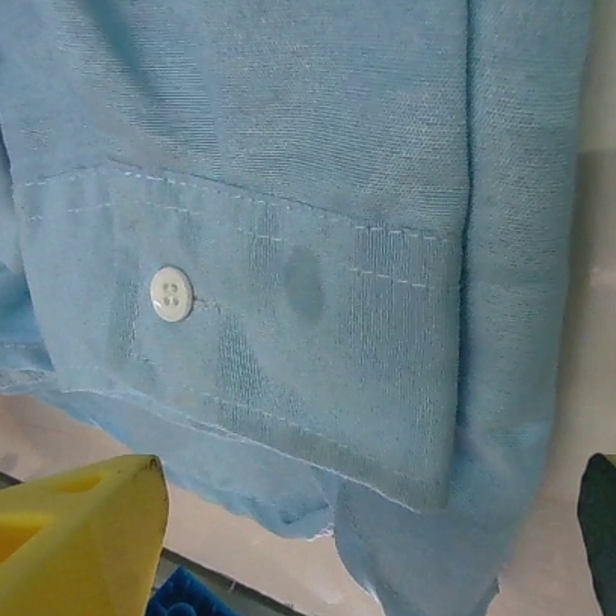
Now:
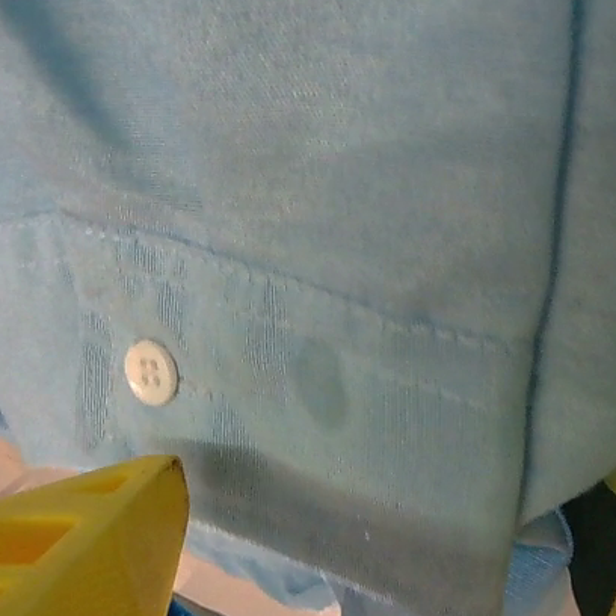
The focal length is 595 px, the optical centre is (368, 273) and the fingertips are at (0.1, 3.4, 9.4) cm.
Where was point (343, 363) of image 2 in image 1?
[321, 264]
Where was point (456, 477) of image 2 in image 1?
[407, 353]
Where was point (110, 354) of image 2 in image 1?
[139, 281]
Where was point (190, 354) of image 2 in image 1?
[204, 273]
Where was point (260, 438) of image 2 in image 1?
[257, 340]
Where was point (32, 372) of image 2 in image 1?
[74, 303]
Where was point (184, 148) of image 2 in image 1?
[206, 99]
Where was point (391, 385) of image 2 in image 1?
[356, 278]
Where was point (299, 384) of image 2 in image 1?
[288, 287]
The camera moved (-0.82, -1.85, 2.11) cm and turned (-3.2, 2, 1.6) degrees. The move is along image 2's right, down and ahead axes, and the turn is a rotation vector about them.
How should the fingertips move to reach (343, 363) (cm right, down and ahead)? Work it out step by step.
Match in image 1: (321, 264)
Lens distortion: small
With the camera's turn undone = (321, 264) rotated by (3.2, -2, -1.6) degrees = (299, 232)
Parallax in y = 232 - 363 = -131 px
Pixels from centre = 232 - 273 = -41 px
Depth = (focal length * move down - pixels from centre * move ahead) / parallax = (595 * (-1.85) - (-41) * 2.11) / (-131) = (-1100.75 - (-86.51)) / (-131) = -1014.24 / (-131) = 7.7 cm
Right of the camera = (x - centre x) * depth / focal length = (343 - 368) * 7.7 / 595 = -0.3 cm
Down from the camera = (y - centre y) * depth / focal length = (363 - 273) * 7.7 / 595 = 1.2 cm
From the fingertips = (right, down, depth) - fingertips = (-0.3, 1.2, 7.7) - (0.1, 3.4, 9.4) = (-0.4, -2.2, -1.7) cm
Would closing now pinch that exact spot? no
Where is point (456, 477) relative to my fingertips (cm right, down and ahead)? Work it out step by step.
Match in image 1: (407, 353)
Lens distortion: small
With the camera's turn undone = (407, 353) rotated by (3.2, -2, -1.6) degrees = (388, 318)
Parallax in y = 318 - 477 = -159 px
Pixels from centre = 318 - 273 = 45 px
Depth = (focal length * move down - pixels from centre * move ahead) / parallax = (595 * (-1.85) - 45 * 2.11) / (-159) = (-1100.75 - 94.95) / (-159) = -1195.7 / (-159) = 7.5 cm
Right of the camera = (x - centre x) * depth / focal length = (456 - 368) * 7.5 / 595 = 1.1 cm
Down from the camera = (y - centre y) * depth / focal length = (477 - 273) * 7.5 / 595 = 2.6 cm
From the fingertips = (right, down, depth) - fingertips = (1.1, 2.6, 7.5) - (0.1, 3.4, 9.4) = (1.0, -0.8, -1.9) cm
Would closing now pinch that exact spot? maybe
